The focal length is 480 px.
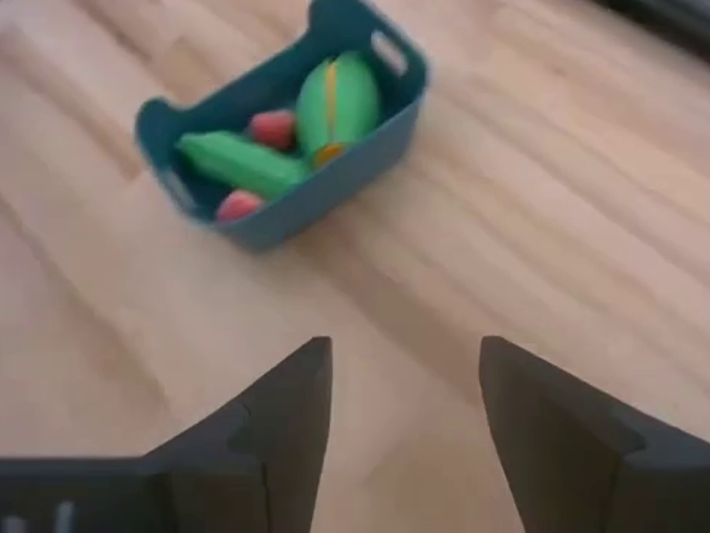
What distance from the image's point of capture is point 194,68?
36.1 cm

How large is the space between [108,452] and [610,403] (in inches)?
10.90

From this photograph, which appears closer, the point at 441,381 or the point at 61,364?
the point at 441,381

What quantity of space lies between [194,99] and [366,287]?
194 mm

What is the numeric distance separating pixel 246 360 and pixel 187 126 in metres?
0.15

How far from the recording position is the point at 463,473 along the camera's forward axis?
0.24 m

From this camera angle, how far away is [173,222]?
0.32 m

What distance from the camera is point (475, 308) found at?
272 mm

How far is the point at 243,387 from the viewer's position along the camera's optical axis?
0.27 metres

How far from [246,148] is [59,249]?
145 millimetres

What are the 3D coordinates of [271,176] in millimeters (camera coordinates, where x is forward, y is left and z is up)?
(286, 49, 53)

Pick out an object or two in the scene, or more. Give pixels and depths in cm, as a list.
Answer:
- tub [286, 125]: 31.2 cm

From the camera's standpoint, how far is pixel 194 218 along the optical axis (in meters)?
0.25

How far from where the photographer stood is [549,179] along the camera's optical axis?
0.29 meters

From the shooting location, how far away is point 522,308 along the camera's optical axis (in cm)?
26.8

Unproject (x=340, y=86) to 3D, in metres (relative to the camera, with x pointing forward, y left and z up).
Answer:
(0.282, 0.008, 0.105)

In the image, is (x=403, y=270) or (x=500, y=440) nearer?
(x=500, y=440)

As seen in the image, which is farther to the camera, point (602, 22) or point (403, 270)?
point (602, 22)
